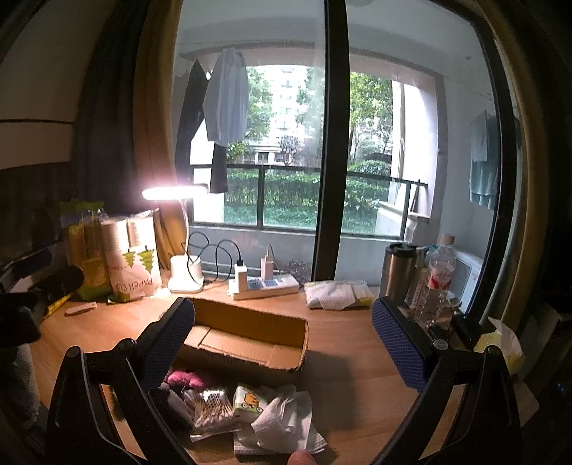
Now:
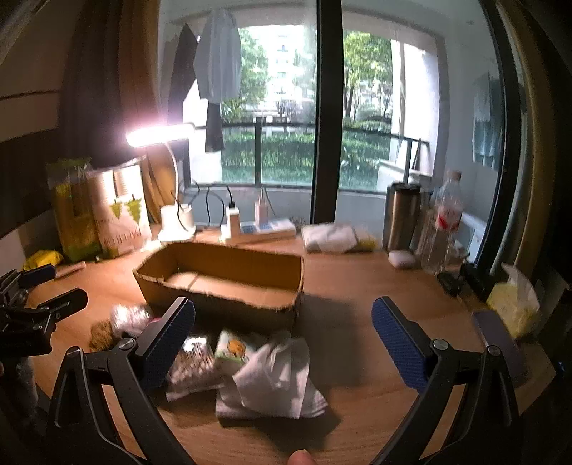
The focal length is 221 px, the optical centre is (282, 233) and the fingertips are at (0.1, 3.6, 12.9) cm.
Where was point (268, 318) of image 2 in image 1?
[278, 376]
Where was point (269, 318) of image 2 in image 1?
[278, 376]
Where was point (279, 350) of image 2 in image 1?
[287, 402]
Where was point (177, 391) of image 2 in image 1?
[199, 433]
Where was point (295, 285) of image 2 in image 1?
[299, 344]
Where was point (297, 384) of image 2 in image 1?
[302, 428]
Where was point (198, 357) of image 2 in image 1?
[218, 407]
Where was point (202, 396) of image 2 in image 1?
[221, 438]
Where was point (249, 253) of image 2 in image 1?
[258, 314]
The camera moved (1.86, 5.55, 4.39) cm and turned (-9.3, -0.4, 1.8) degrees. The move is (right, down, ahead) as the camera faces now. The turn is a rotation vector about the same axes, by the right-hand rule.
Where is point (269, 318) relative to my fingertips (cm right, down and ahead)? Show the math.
Same point in image 1: (278, 376)
Lens distortion: too large to triangulate
Depth ≈ 25.6 cm
Right of the camera ≈ -1.7 cm
Down from the camera ≈ 10.4 cm
Offset = (right, down, depth) - fingertips = (-1.7, 10.4, 25.6) - (0.1, 3.6, 12.9) = (-1.8, 6.8, 12.7) cm
Between the fingers? no
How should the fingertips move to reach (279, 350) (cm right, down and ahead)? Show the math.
Same point in image 1: (287, 402)
Lens distortion: too large to triangulate
Depth ≈ 22.6 cm
Right of the camera ≈ -0.4 cm
Down from the camera ≈ 13.3 cm
Offset = (right, down, depth) - fingertips = (-0.4, 13.3, 22.6) - (0.1, 3.6, 12.9) = (-0.5, 9.7, 9.7) cm
Between the fingers? no
